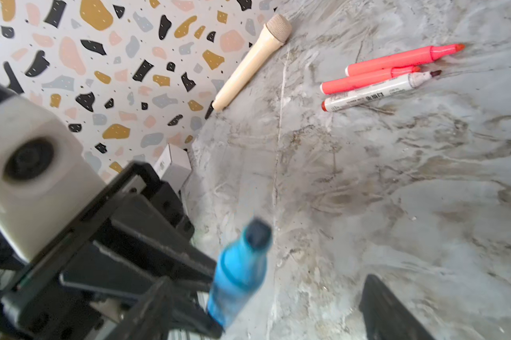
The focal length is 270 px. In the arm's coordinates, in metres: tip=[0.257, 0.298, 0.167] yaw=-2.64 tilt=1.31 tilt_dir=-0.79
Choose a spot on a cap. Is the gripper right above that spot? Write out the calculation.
Cap: at (258, 230)
Where the gripper would land: (269, 290)
Gap right in the image: about 0.030 m (measured parallel to the ground, though from here the point appears left of the landing spot)
Gap up in the image: about 0.002 m
Image right, in the arm's axes = (cos(yaw), sin(yaw)) = (cos(-2.64), sin(-2.64)) = (-0.877, -0.481)
Image up, in the arm's axes = (-sin(yaw), cos(yaw)) = (0.481, -0.877)
Move = gap right * image right + gap up * image up = 0.030 * (-0.877, -0.481) + 0.002 * (0.481, -0.877) = (-0.025, -0.016) m
Target = tip + move = (0.257, 0.298) + (-0.025, -0.016) = (0.232, 0.282) m
Length of the move = sqrt((-0.025)^2 + (-0.016)^2) = 0.030 m
Lined up (within 0.02 m)? 0.030 >= 0.02, so no
